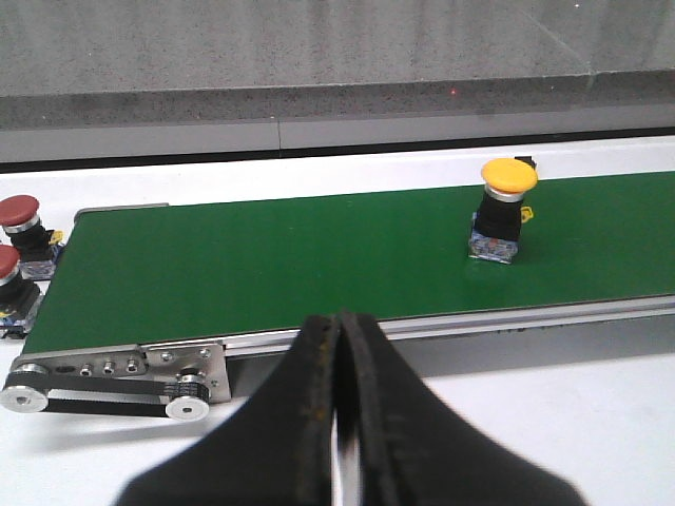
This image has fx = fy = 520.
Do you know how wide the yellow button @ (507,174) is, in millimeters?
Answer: 37 millimeters
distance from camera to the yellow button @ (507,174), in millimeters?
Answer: 370 millimeters
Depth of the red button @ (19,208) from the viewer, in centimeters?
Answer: 43.9 centimeters
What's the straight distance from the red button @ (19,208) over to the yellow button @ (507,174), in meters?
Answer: 0.396 meters
